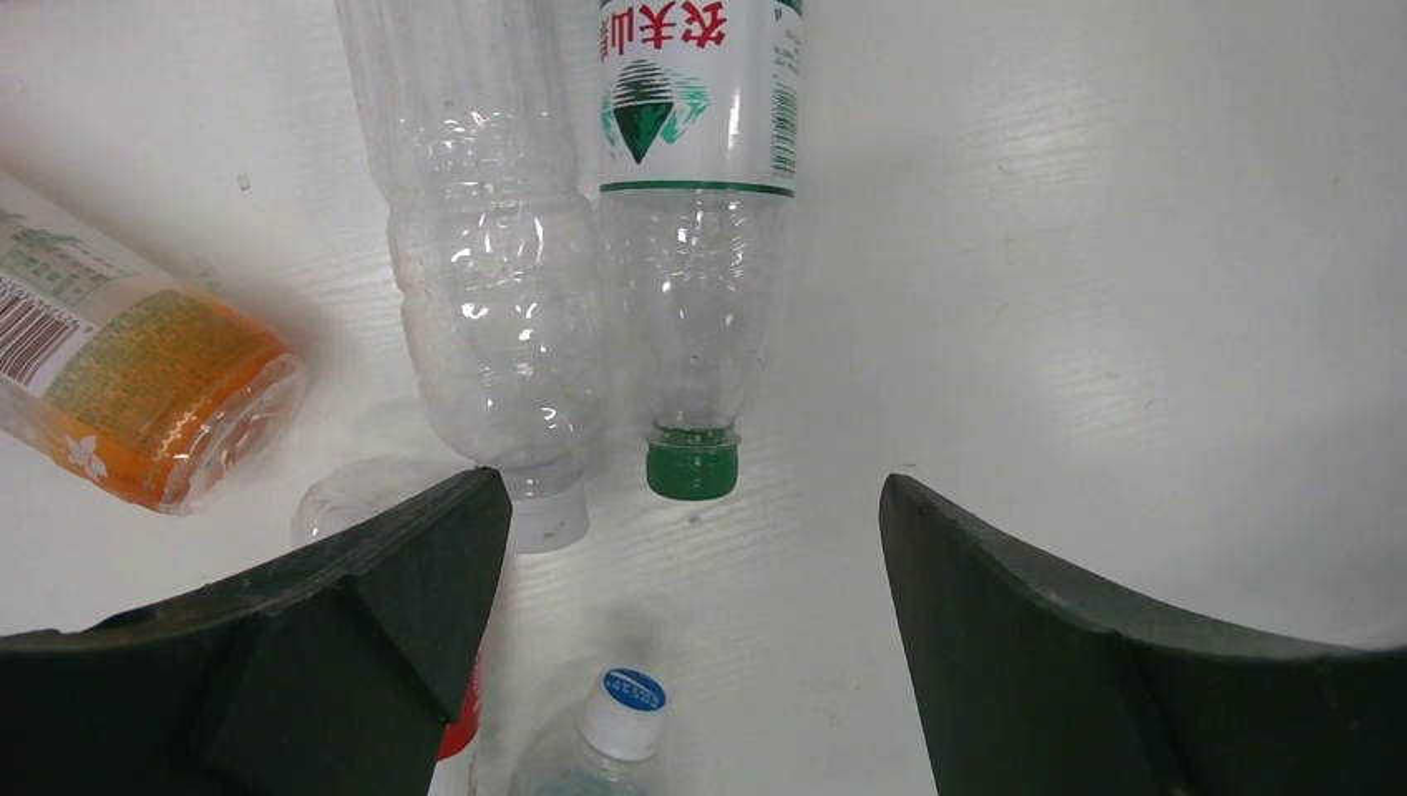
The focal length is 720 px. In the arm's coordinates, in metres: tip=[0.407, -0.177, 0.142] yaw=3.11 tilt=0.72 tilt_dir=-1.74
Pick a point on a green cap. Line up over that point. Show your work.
Green cap: at (691, 460)
Going straight down, the gripper lands at: (670, 409)
Error right in the image ≈ 0.007 m
Error up in the image ≈ -0.017 m
Image right, in the arm's axes = (cos(yaw), sin(yaw)) = (cos(3.11), sin(3.11)) = (-1.000, 0.032)
Image up, in the arm's axes = (-sin(yaw), cos(yaw)) = (-0.032, -1.000)
Move = error right × image right + error up × image up = 0.007 × (-1.000, 0.032) + (-0.017) × (-0.032, -1.000) = (-0.006, 0.017) m
Target = tip + move = (0.407, -0.177) + (-0.006, 0.017) = (0.401, -0.160) m
Length of the move = √((-0.006)² + 0.017²) = 0.018 m
Lined up to begin with (within 0.02 m)? 0.018 < 0.02, so yes
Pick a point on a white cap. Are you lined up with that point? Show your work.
White cap: at (623, 712)
Going straight down, the gripper lands at: (670, 409)
Error right in the image ≈ -0.018 m
Error up in the image ≈ -0.109 m
Image right, in the arm's axes = (cos(yaw), sin(yaw)) = (cos(3.11), sin(3.11)) = (-1.000, 0.032)
Image up, in the arm's axes = (-sin(yaw), cos(yaw)) = (-0.032, -1.000)
Move = error right × image right + error up × image up = -0.018 × (-1.000, 0.032) + (-0.109) × (-0.032, -1.000) = (0.021, 0.108) m
Target = tip + move = (0.407, -0.177) + (0.021, 0.108) = (0.428, -0.069) m
Length of the move = √(0.021² + 0.108²) = 0.110 m
Lined up (within 0.02 m)? 0.110 ≥ 0.02, so no
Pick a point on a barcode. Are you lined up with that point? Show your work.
Barcode: at (783, 98)
Going straight down, the gripper lands at: (670, 409)
Error right in the image ≈ 0.034 m
Error up in the image ≈ 0.095 m
Image right, in the arm's axes = (cos(yaw), sin(yaw)) = (cos(3.11), sin(3.11)) = (-1.000, 0.032)
Image up, in the arm's axes = (-sin(yaw), cos(yaw)) = (-0.032, -1.000)
Move = error right × image right + error up × image up = 0.034 × (-1.000, 0.032) + 0.095 × (-0.032, -1.000) = (-0.037, -0.094) m
Target = tip + move = (0.407, -0.177) + (-0.037, -0.094) = (0.370, -0.271) m
Length of the move = √((-0.037)² + (-0.094)²) = 0.101 m
Lined up (within 0.02 m)? 0.101 ≥ 0.02, so no
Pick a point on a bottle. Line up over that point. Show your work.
Bottle: at (457, 75)
Going straight down, the gripper lands at: (670, 409)
Error right in the image ≈ -0.059 m
Error up in the image ≈ 0.098 m
Image right, in the arm's axes = (cos(yaw), sin(yaw)) = (cos(3.11), sin(3.11)) = (-1.000, 0.032)
Image up, in the arm's axes = (-sin(yaw), cos(yaw)) = (-0.032, -1.000)
Move = error right × image right + error up × image up = -0.059 × (-1.000, 0.032) + 0.098 × (-0.032, -1.000) = (0.056, -0.100) m
Target = tip + move = (0.407, -0.177) + (0.056, -0.100) = (0.463, -0.277) m
Length of the move = √(0.056² + (-0.100)²) = 0.115 m
Lined up to begin with (within 0.02 m)? 0.115 ≥ 0.02, so no
